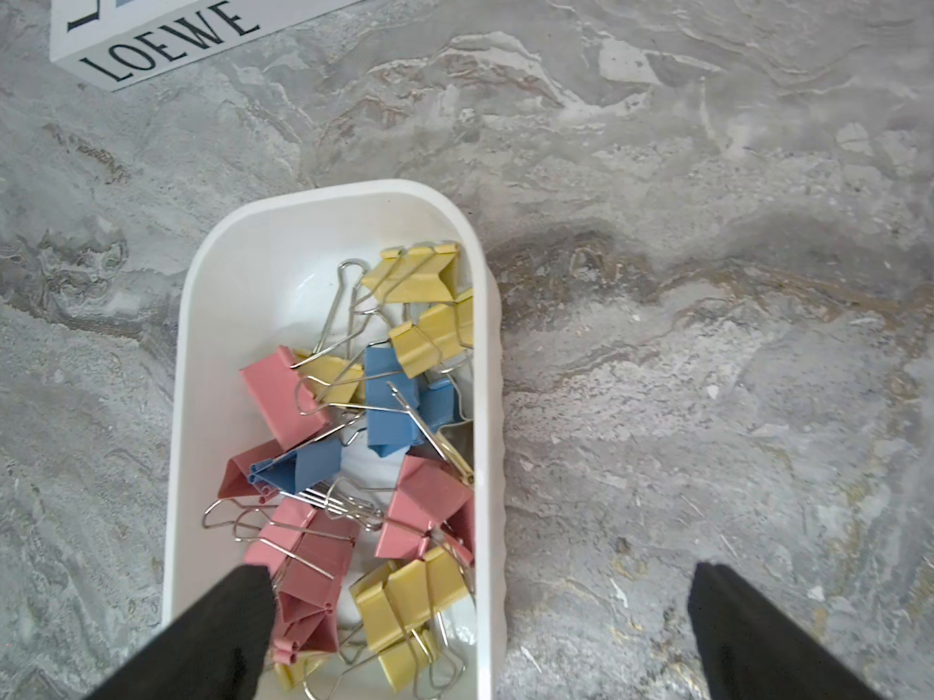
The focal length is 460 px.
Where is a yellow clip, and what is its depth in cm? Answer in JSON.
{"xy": [417, 278], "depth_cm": 23.7}
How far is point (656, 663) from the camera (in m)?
0.212
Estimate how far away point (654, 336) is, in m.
0.226
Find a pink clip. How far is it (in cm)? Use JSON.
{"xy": [280, 393], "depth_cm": 25.2}
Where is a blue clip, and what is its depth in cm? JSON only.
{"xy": [390, 427], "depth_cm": 22.8}
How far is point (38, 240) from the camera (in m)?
0.378
